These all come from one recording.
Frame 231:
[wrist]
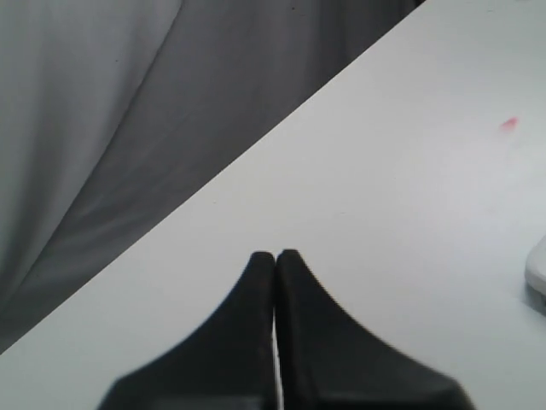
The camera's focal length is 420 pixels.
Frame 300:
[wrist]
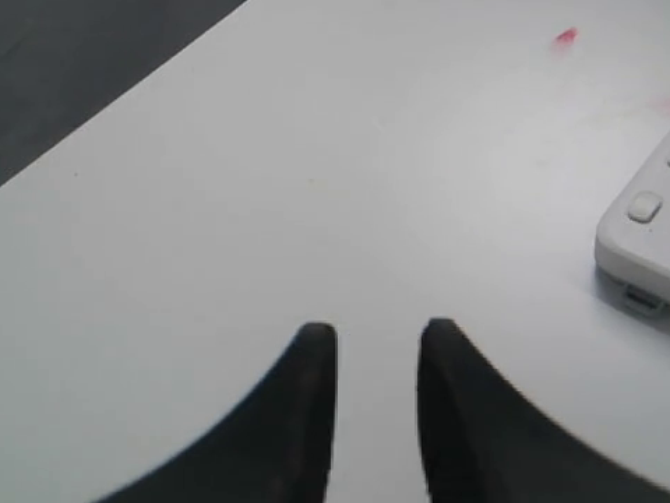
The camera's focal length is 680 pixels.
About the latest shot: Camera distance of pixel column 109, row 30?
About 41.2 inches from the camera.
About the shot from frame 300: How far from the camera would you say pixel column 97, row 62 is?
About 41.2 inches from the camera.
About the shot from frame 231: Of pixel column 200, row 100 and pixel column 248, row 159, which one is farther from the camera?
Pixel column 200, row 100 is farther.
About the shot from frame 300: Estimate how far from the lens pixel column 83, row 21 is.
It's about 39.9 inches away.
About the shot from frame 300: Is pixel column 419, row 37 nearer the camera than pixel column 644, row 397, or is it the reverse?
Pixel column 644, row 397.
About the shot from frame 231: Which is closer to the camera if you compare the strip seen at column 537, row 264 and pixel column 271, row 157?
Pretty sure it's the strip seen at column 537, row 264.
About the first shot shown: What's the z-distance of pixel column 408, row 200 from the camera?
Maybe 19.1 inches.
